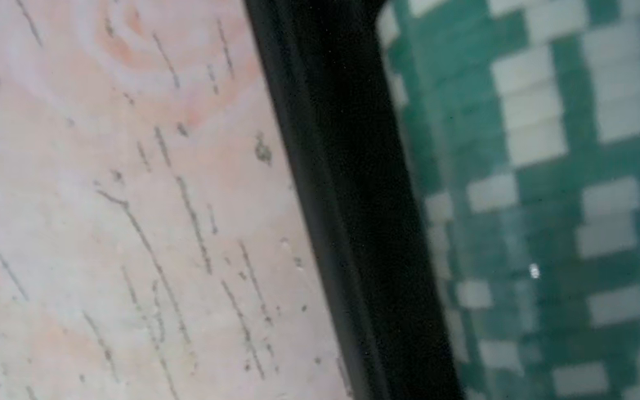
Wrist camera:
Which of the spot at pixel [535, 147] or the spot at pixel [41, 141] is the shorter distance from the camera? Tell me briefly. Closer: the spot at pixel [535, 147]
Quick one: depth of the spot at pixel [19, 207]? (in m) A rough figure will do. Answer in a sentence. The depth is 0.12 metres.
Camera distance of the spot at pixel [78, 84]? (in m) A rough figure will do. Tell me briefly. About 0.12 metres.
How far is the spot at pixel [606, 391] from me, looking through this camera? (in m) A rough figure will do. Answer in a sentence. I'd say 0.06 metres.
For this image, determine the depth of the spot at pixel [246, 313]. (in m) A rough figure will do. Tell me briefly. Roughly 0.11 metres from the viewpoint.
